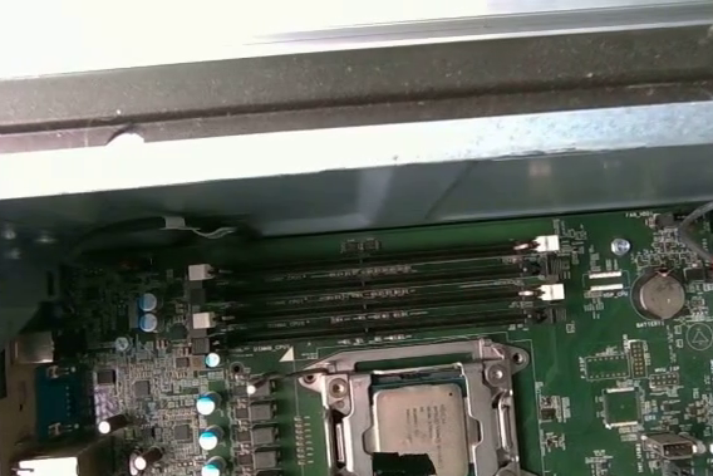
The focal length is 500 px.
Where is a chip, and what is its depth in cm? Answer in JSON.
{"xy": [419, 418], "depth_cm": 21.3}
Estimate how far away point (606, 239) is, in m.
0.23
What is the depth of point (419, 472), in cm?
13.7
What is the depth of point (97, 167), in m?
0.08
